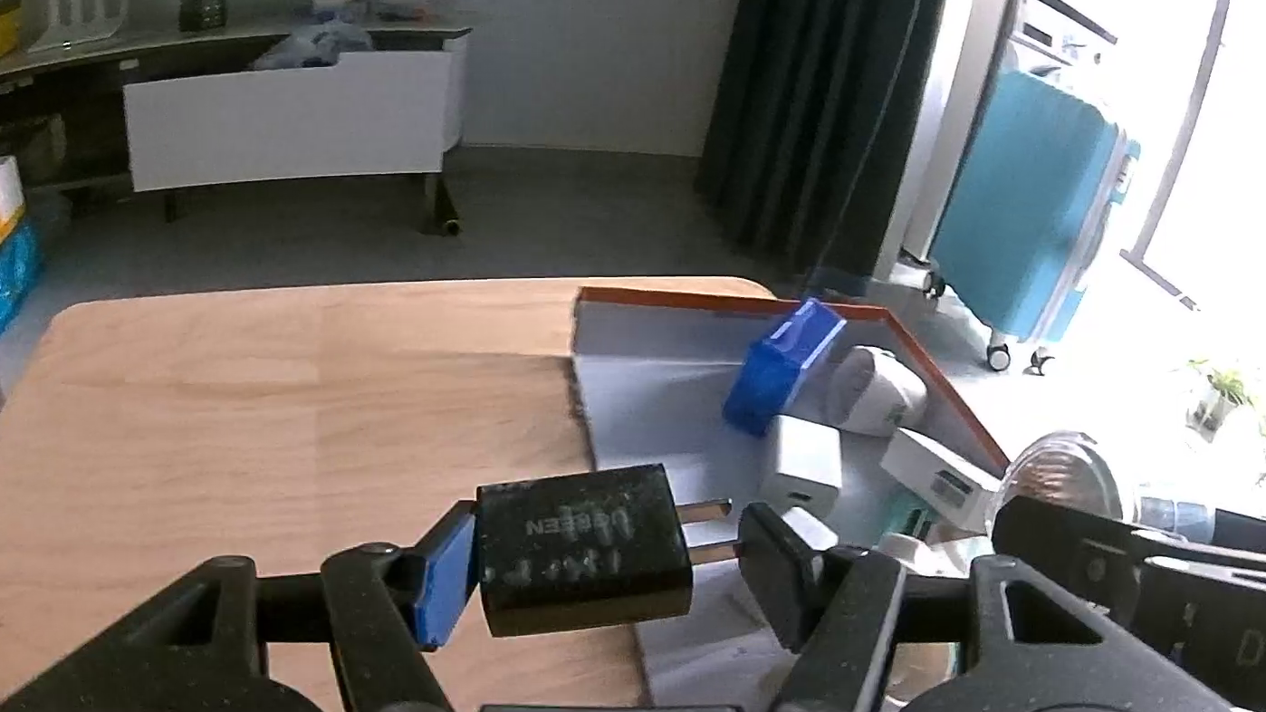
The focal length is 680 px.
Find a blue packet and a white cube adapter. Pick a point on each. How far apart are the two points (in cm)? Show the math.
Blue packet: at (786, 366), depth ≈ 36.3 cm
White cube adapter: at (809, 469), depth ≈ 33.7 cm
Gap in the image plane ≈ 5.4 cm
Depth gap = 36.3 - 33.7 = 2.6 cm
Total distance = sqrt(gap in the image plane^2 + depth gap^2) = sqrt(5.4^2 + 2.6^2) = 6.0 cm
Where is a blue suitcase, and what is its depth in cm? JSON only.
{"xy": [1034, 206], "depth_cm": 117.4}
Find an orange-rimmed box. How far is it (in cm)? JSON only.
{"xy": [762, 307], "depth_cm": 43.9}
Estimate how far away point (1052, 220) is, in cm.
112.0
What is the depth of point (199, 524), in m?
0.27
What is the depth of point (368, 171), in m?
1.12
